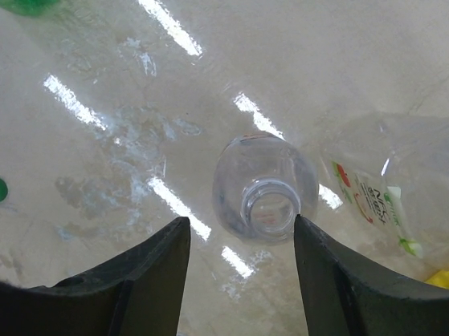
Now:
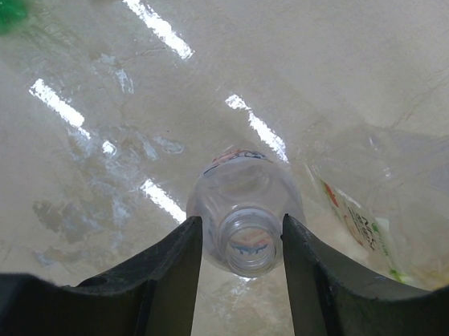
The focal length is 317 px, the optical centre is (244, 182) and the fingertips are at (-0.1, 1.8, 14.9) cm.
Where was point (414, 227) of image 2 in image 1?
[424, 193]
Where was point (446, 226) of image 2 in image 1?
out of view
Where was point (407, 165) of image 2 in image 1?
[418, 139]
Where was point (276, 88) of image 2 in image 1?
[292, 75]
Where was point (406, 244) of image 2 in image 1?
[417, 210]
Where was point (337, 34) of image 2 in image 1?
[352, 26]
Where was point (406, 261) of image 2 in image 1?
[416, 227]
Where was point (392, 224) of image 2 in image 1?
[403, 191]
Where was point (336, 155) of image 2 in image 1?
[349, 138]
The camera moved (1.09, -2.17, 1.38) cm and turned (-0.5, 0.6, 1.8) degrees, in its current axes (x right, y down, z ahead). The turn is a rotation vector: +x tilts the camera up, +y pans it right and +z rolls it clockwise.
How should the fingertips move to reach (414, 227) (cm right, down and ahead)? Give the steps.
Match in image 1: (424, 193)
Lens distortion: small
Corrected for the turn = (424, 193) rotated by (0.5, -0.6, -1.8) degrees = (420, 185)
Shift in y = 185 - 227 = -42 px
Pixels from centre = 185 - 182 = 3 px
Depth = (focal length × move down - pixels from centre × move ahead) / shift = (317 × (-2.17) - 3 × 1.38) / (-42) = (-687.89 - 4.14) / (-42) = -692.03 / (-42) = 16.5 cm
Right of the camera = (x - centre x) × depth / focal length = (414 - 244) × 16.5 / 317 = 8.8 cm
Down from the camera = (y - centre y) × depth / focal length = (227 - 182) × 16.5 / 317 = 2.3 cm
Offset = (right, down, depth) - fingertips = (8.8, 2.3, 16.5) - (-0.1, 1.8, 14.9) = (8.9, 0.5, 1.6) cm
Between the fingers? no
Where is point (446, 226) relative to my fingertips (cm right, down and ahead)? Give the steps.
Match in image 1: out of view, so can't triangulate
Estimated depth ≈ 15.1 cm
Right of the camera ≈ 9.8 cm
Down from the camera ≈ 2.1 cm
Offset = (right, down, depth) - fingertips = (9.8, 2.1, 15.1) - (-0.1, 1.8, 14.9) = (9.9, 0.3, 0.2) cm
Between the fingers? no
